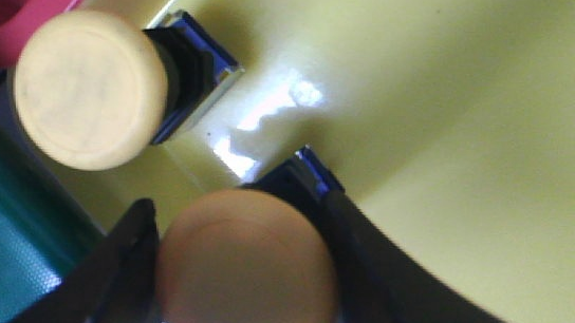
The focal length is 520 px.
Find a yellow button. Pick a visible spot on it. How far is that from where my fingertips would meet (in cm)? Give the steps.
Where the fingertips would meet: at (247, 238), depth ≈ 11.7 cm
Yellow button: at (90, 78), depth ≈ 12.1 cm
Forward = object depth − fingertip depth = 12.1 − 11.7 = 0.4 cm
Right of the fingertips ≈ -3.6 cm
Down from the fingertips ≈ -3.6 cm
Total distance = √(forward² + right² + down²) = √(0.4² + (-3.6)² + (-3.6)²) = 5.1 cm
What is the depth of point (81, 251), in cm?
14.1
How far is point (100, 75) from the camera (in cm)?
12.0
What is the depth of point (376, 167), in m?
0.182
